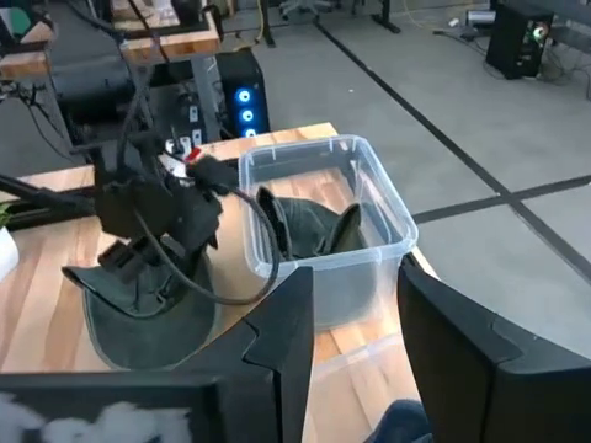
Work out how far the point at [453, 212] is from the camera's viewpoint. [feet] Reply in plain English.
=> I'd say 6.4 ft.
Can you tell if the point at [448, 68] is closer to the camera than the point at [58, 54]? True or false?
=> false
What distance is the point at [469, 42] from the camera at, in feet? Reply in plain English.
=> It's roughly 12.6 ft from the lens.
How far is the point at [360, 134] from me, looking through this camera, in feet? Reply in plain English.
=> 8.7 ft.
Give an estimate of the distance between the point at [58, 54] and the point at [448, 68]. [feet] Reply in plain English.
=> Around 11.8 ft.
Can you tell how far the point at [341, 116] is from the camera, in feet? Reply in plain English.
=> 9.4 ft.
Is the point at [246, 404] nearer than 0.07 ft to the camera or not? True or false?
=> false
